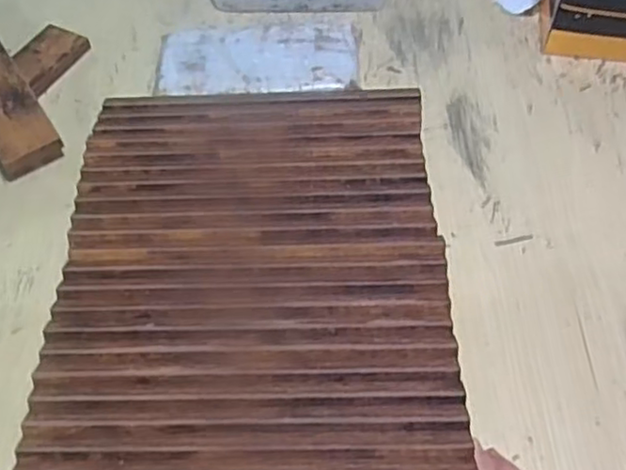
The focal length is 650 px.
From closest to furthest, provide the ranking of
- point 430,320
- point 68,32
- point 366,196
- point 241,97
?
point 430,320
point 366,196
point 241,97
point 68,32

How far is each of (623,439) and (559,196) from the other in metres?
0.231

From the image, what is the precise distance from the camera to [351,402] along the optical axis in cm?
46.7

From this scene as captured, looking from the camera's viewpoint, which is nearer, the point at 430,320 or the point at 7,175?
the point at 430,320

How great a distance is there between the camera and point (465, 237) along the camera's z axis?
61.2 cm

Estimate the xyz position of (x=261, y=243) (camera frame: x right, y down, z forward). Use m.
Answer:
(-0.043, 0.007, 0.539)

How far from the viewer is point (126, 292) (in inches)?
20.40

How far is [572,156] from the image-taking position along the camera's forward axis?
0.670 metres

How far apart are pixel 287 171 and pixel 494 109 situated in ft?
0.860

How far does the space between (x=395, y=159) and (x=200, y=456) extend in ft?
0.997

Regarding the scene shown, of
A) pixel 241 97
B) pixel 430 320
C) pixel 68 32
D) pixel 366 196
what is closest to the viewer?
pixel 430 320

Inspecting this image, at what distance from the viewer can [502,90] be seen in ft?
2.363

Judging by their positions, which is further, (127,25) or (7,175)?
(127,25)

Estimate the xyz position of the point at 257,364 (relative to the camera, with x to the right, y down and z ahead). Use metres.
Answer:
(-0.041, 0.095, 0.482)

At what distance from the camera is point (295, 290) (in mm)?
515

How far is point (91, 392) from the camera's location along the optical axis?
47.1 centimetres

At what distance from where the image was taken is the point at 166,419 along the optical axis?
46.0cm

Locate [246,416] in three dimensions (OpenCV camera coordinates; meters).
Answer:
(-0.047, 0.127, 0.461)

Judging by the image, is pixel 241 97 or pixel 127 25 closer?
pixel 241 97

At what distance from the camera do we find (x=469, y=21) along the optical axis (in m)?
0.790

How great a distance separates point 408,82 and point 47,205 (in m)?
0.409

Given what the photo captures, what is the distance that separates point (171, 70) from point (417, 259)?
32.3 cm

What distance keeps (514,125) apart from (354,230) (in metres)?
0.255
